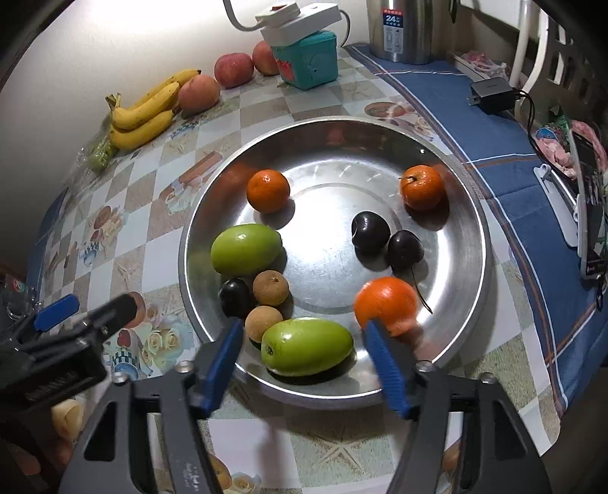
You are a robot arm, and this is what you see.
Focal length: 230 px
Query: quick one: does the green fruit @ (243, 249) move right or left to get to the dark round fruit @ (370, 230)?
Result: right
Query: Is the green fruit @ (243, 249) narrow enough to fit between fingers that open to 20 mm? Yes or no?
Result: No.
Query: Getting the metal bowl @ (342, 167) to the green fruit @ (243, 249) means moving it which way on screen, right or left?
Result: left
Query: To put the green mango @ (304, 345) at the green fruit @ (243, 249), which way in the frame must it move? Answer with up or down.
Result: up
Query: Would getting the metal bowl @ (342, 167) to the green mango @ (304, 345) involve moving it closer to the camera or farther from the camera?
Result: closer
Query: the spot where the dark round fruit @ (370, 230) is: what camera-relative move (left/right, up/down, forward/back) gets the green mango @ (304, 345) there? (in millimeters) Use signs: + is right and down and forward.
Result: +46, -68, +32
